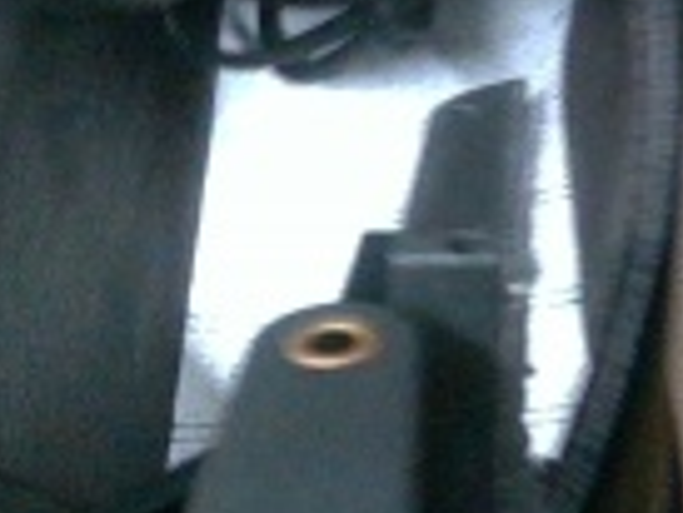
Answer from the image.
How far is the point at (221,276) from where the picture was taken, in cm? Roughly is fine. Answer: 20 cm
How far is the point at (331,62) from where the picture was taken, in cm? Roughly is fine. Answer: 20 cm
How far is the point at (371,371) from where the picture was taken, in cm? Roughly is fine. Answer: 7 cm
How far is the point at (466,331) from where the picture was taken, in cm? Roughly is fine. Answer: 7 cm
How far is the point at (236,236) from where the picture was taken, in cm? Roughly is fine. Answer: 20 cm
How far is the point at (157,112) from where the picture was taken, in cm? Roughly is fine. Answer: 19 cm
